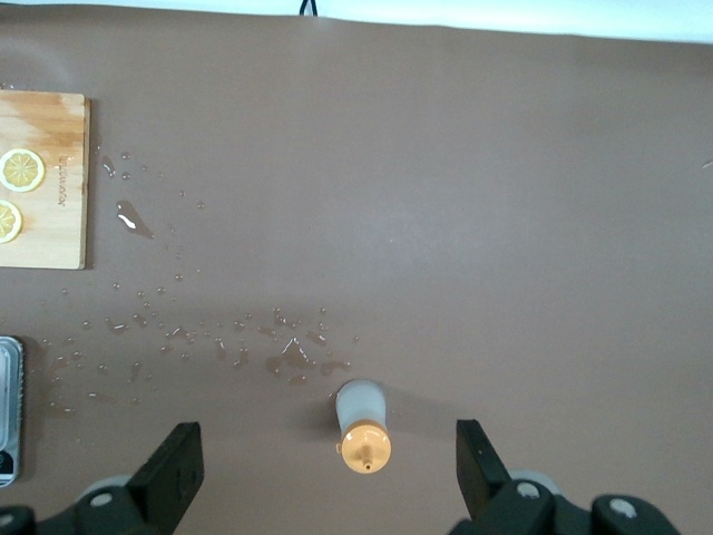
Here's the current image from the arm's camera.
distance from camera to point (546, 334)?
The depth is 62.7cm.
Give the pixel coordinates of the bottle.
(359, 402)
